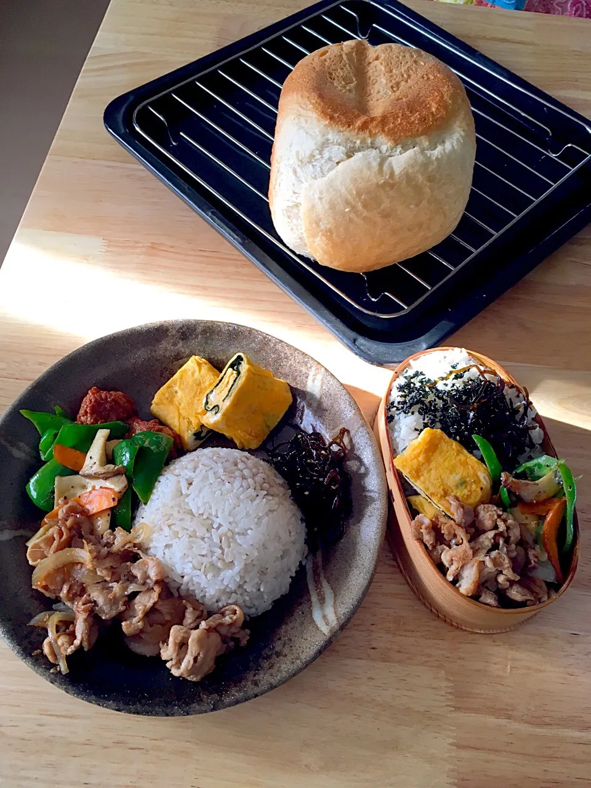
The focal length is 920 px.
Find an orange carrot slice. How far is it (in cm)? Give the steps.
Location: (552, 534)
Edges: (554, 498), (557, 581)
Apparent size = sqrt((557 - 554)^2 + (581 - 498)^2) = 83 px
Physical size ≈ 5.0 cm
Depth = focal length * physical size / apparent size = 920 * 5.0 / 83 = 55.4 cm
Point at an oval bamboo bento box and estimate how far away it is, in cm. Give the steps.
Location: (419, 554)
Edges: (402, 363), (476, 630)
Apparent size = sqrt((476 - 402)^2 + (630 - 363)^2) = 277 px
Physical size ≈ 17.2 cm
Depth = focal length * physical size / apparent size = 920 * 17.2 / 277 = 57.1 cm
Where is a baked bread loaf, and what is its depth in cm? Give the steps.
Location: (369, 155)
Edges: (340, 269), (399, 45)
Apparent size = sqrt((399 - 340)^2 + (269 - 45)^2) = 232 px
Physical size ≈ 16.6 cm
Depth = focal length * physical size / apparent size = 920 * 16.6 / 232 = 65.8 cm
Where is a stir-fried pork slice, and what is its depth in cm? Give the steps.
Location: (165, 622)
Edges: (129, 647), (196, 601)
Apparent size = sqrt((196 - 129)^2 + (647 - 601)^2) = 81 px
Physical size ≈ 5.0 cm
Depth = focal length * physical size / apparent size = 920 * 5.0 / 81 = 56.8 cm
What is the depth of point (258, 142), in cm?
80.6
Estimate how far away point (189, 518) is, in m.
0.599
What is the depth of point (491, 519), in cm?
55.0
